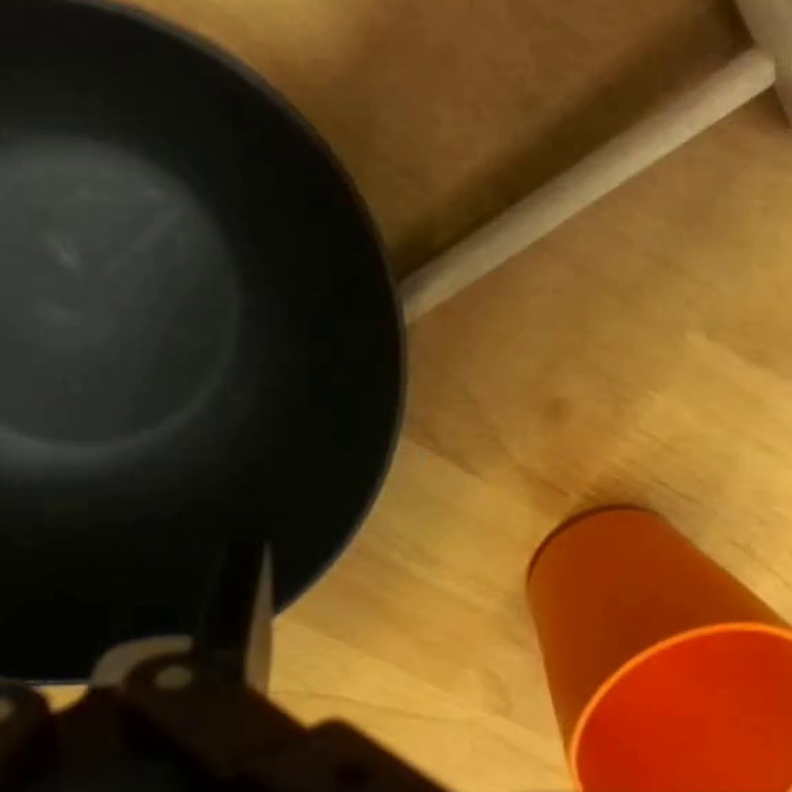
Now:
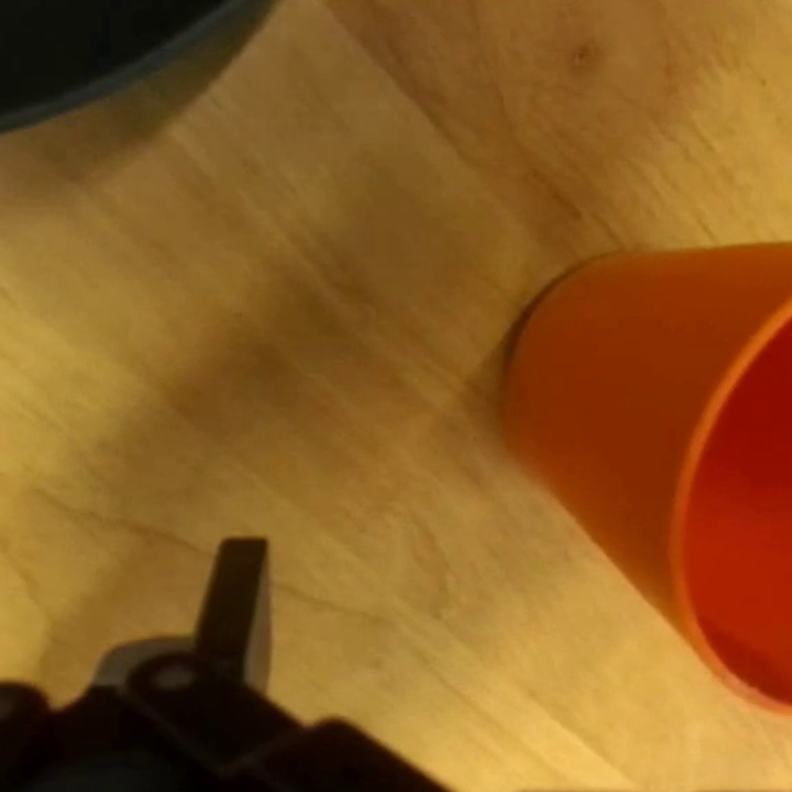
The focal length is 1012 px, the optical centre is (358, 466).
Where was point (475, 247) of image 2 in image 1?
[498, 523]
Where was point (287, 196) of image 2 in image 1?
[375, 521]
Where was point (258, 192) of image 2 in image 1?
hidden
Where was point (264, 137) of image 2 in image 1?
hidden
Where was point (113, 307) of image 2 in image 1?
hidden
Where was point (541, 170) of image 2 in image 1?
[535, 474]
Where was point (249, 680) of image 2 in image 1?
on the gripper
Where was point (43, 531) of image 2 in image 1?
hidden
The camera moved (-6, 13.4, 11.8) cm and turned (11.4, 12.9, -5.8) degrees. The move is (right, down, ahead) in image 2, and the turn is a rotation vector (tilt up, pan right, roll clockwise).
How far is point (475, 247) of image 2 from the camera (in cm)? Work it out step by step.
Same point in image 1: (498, 523)
Lens distortion: small
Corrected for the turn = (498, 523) rotated by (-11.4, -12.9, 5.8) degrees = (252, 732)
Shift in y = 732 - 247 = 485 px
Pixels from centre = 732 - 466 = 266 px
Depth = (focal length * move down - pixels from centre * move ahead) / shift = (1012 * 13.4 - 266 * 11.8) / 485 = (13560.8 - 3138.8) / 485 = 10422 / 485 = 21.5 cm
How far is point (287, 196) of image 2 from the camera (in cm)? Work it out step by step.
Same point in image 1: (375, 521)
Lens distortion: small
Corrected for the turn = (375, 521) rotated by (-11.4, -12.9, 5.8) degrees = (124, 722)
Shift in y = 722 - 196 = 526 px
Pixels from centre = 722 - 466 = 256 px
Depth = (focal length * move down - pixels from centre * move ahead) / shift = (1012 * 13.4 - 256 * 11.8) / 526 = (13560.8 - 3020.8) / 526 = 10540 / 526 = 20.0 cm
